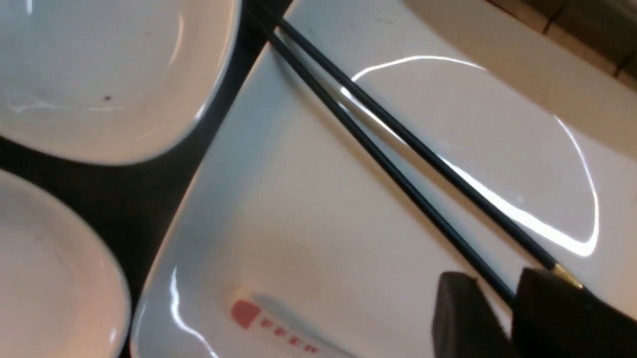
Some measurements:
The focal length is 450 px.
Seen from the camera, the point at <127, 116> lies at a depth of 21.7cm.
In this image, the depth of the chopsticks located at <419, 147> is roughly 23.5cm.
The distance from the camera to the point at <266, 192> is 23.0cm.
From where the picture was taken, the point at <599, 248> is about 24.5cm away.
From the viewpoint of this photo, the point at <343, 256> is 23.6cm away.
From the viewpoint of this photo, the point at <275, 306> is 23.3cm away.
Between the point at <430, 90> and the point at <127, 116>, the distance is 15.2cm.
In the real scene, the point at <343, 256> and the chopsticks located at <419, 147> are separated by 6.9cm, point to point.
